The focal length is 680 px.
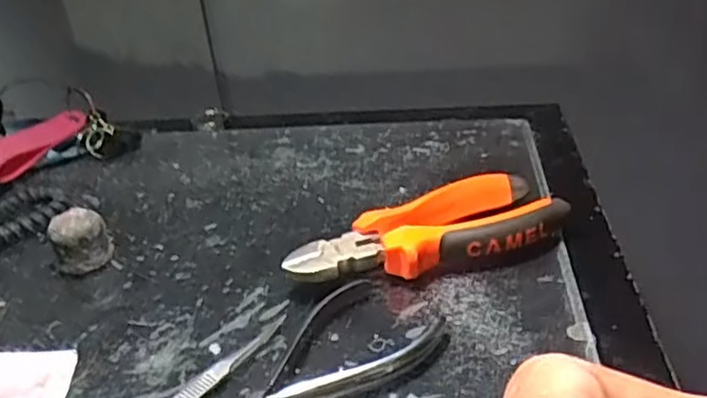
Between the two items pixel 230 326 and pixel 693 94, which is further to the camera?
pixel 693 94

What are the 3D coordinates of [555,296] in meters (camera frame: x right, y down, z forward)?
(0.101, 0.049, 0.338)

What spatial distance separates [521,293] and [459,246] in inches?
1.54

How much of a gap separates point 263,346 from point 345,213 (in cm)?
12.6

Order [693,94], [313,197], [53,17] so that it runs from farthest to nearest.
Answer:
[693,94], [53,17], [313,197]

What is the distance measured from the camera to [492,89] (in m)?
0.779

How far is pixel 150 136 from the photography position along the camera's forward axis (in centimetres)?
55.7

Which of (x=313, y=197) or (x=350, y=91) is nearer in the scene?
(x=313, y=197)

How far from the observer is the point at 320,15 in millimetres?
727

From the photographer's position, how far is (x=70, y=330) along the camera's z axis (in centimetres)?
35.0

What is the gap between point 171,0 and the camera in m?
0.725

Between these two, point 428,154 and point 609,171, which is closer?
point 428,154

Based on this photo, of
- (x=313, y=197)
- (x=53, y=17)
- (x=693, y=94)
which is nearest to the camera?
(x=313, y=197)

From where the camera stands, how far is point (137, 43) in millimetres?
759

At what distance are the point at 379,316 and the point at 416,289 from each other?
2.8 centimetres

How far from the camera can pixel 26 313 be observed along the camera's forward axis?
36.4 cm

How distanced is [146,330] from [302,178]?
16.7cm

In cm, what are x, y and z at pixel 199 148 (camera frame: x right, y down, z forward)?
(-12.1, -4.0, 53.2)

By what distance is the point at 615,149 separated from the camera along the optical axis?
35.87 inches

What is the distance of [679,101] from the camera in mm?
876

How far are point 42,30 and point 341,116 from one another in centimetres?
35.6

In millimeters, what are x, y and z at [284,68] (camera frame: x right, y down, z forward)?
(-83, -158, 814)

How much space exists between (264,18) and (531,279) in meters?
0.515
